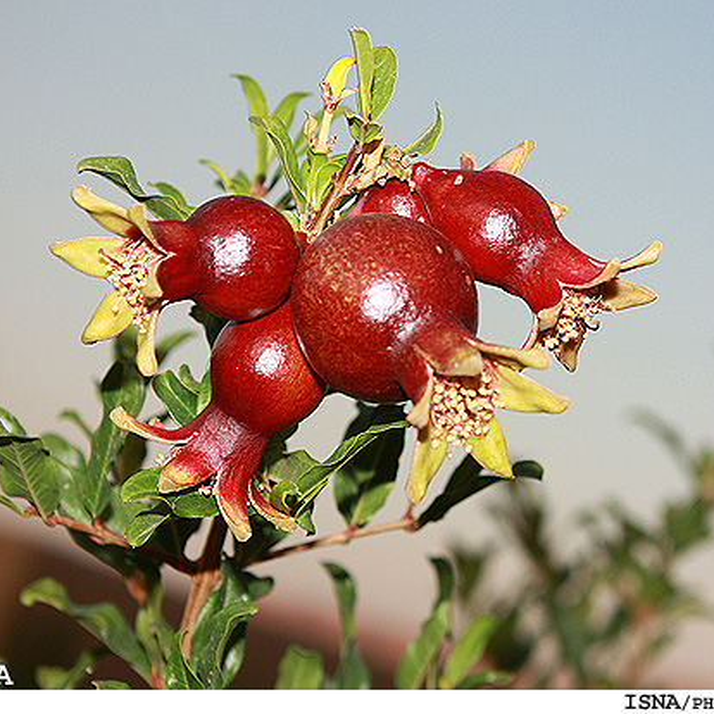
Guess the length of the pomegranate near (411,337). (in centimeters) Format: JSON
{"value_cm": 4.9}
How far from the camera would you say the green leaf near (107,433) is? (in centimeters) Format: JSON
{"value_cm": 23.6}
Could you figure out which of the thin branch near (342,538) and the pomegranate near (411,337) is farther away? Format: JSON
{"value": "thin branch"}
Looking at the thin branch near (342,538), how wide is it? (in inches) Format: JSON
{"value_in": 0.1}
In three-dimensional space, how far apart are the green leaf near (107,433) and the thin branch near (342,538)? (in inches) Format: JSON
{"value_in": 2.2}
